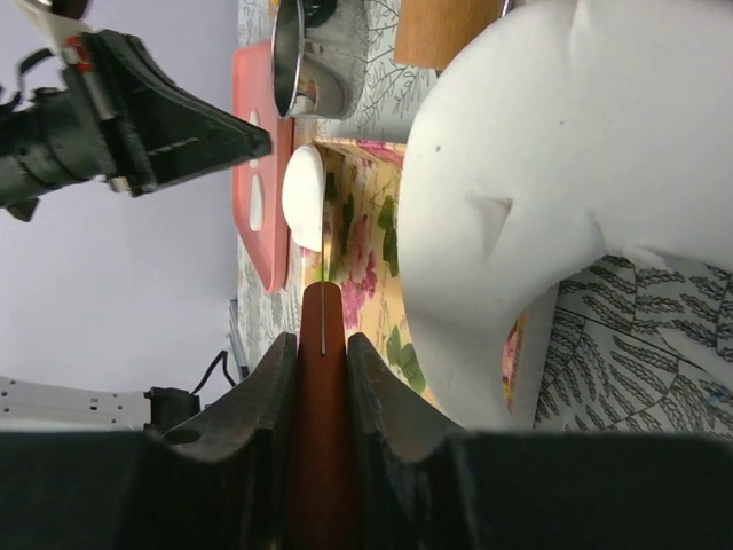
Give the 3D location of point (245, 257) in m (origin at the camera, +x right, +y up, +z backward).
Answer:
(-0.175, 0.025, -0.702)

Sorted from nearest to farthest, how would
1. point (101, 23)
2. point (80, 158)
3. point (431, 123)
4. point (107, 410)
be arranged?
point (431, 123), point (80, 158), point (107, 410), point (101, 23)

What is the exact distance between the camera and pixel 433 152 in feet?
0.44

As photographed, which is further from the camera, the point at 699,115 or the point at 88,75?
the point at 88,75

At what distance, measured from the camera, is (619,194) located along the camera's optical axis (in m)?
0.10

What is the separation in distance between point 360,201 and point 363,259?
0.03 meters

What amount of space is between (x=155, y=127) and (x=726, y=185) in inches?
12.06

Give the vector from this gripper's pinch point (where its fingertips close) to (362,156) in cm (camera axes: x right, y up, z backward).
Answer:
(1.1, 7.9, -10.0)

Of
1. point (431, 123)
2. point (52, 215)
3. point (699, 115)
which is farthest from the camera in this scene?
point (52, 215)

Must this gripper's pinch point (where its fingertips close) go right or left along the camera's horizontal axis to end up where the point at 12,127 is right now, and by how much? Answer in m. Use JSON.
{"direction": "left", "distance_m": 0.217}

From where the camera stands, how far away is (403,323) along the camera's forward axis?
0.700ft

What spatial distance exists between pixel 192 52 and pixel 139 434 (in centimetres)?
83.8

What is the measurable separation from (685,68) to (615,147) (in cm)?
1.7

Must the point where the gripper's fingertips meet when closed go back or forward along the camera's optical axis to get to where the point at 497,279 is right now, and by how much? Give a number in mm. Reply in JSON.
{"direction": "back", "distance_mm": 23}

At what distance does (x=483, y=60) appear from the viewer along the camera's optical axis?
0.397 ft

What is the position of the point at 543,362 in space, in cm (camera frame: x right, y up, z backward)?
(5.0, -2.5, -14.4)

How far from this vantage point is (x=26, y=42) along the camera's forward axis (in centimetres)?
66.0

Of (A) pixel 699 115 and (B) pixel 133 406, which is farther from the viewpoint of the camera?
(B) pixel 133 406

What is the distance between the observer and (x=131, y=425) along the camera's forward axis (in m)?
0.56

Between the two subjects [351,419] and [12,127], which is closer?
[351,419]

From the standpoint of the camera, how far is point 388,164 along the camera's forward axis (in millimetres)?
226

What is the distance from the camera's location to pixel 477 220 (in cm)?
12.7

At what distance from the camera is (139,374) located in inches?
35.50

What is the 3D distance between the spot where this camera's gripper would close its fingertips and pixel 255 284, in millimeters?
488

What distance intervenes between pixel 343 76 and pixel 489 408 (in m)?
0.19

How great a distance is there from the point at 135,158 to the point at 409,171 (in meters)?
0.23

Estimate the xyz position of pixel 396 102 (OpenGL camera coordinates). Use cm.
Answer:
(1.3, 7.7, -22.4)
